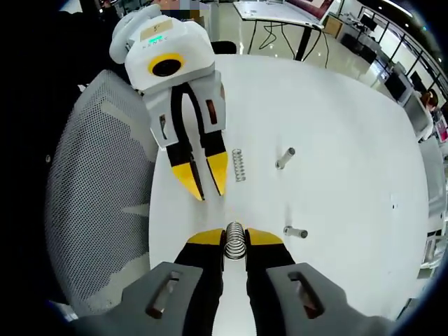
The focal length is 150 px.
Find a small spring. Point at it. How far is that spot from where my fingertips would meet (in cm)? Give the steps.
Where the fingertips would meet: pixel (233, 233), depth ≈ 12.5 cm
Small spring: pixel (236, 154), depth ≈ 25.1 cm
Forward = object depth − fingertip depth = 25.1 − 12.5 = 12.6 cm
Right of the fingertips ≈ 0.9 cm
Down from the fingertips ≈ -8.1 cm
Straight-line distance = √(forward² + right² + down²) = √(12.6² + 0.9² + (-8.1)²) = 15.0 cm
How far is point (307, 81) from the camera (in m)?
0.33
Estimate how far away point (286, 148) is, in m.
0.26
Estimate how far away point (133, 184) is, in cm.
22.7
